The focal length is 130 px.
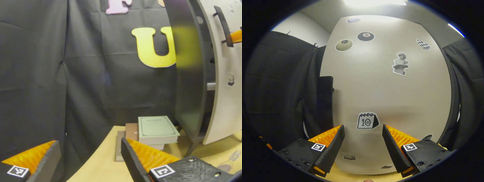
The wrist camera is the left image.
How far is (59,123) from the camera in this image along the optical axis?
84.3cm

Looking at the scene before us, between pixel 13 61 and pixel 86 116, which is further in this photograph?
pixel 86 116

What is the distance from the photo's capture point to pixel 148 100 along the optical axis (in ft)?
3.062

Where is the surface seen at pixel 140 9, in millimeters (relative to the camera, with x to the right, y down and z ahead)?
(202, -724, 871)

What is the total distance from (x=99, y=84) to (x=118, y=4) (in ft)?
2.519

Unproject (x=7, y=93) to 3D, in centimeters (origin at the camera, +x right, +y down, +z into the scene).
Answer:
(-54.9, 3.5, 47.3)

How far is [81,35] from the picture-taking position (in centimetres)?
89.7

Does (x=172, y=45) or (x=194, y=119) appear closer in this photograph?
(x=194, y=119)

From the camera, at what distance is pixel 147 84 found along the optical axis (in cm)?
90.6

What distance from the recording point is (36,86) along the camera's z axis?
2.163ft

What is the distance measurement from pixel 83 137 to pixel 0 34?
1049 mm

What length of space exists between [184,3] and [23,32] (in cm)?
85.4

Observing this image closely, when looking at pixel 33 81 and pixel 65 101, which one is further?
pixel 65 101

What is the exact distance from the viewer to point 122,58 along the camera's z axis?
89.6 cm

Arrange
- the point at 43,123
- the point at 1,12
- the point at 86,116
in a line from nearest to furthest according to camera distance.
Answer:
the point at 1,12
the point at 43,123
the point at 86,116

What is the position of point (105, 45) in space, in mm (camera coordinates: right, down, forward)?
(-105, -373, 900)

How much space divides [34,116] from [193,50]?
0.881 meters

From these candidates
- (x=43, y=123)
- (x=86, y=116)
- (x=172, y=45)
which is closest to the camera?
(x=43, y=123)

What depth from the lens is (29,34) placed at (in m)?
0.587

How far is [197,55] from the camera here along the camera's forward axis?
1.363 ft

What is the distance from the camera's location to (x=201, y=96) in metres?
0.413

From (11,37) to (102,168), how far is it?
852 mm

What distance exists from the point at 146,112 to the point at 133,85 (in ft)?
0.823
